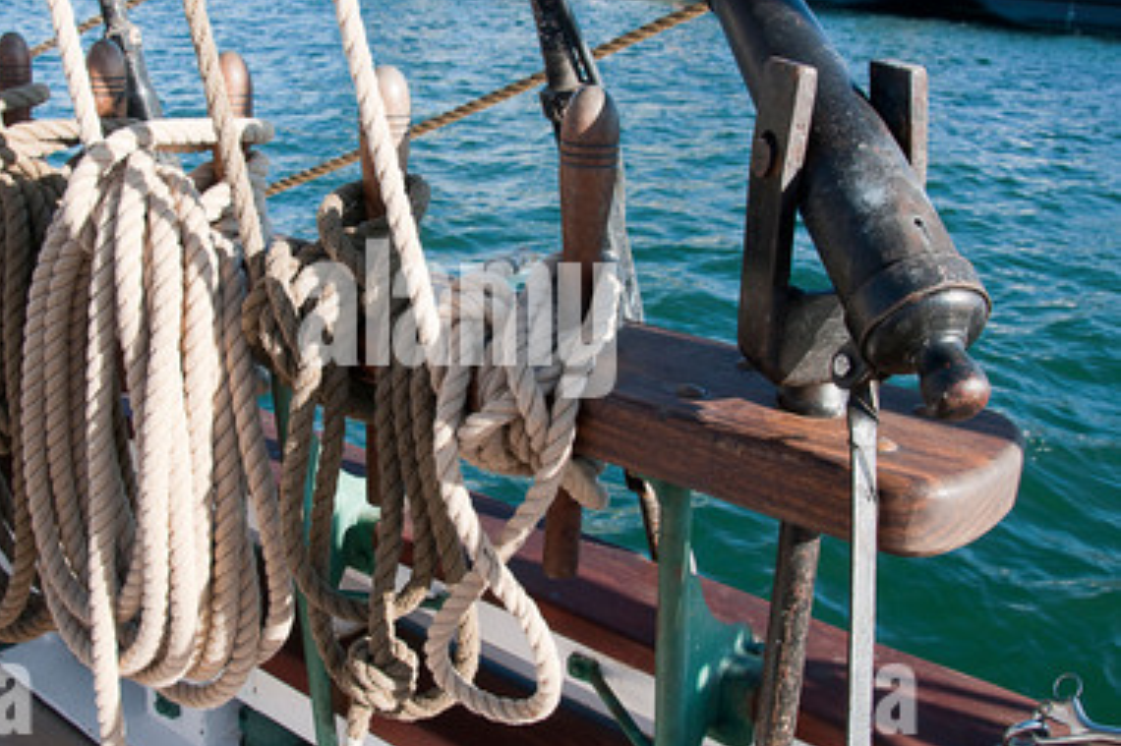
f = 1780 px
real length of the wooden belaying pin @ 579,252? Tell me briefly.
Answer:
Around 0.42 metres long.
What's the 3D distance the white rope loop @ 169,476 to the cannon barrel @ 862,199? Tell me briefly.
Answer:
It's about 0.69 metres.
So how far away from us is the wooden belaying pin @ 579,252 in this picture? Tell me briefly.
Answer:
About 1.57 metres.
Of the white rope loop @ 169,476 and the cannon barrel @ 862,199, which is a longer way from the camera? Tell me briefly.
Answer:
The white rope loop, by depth.
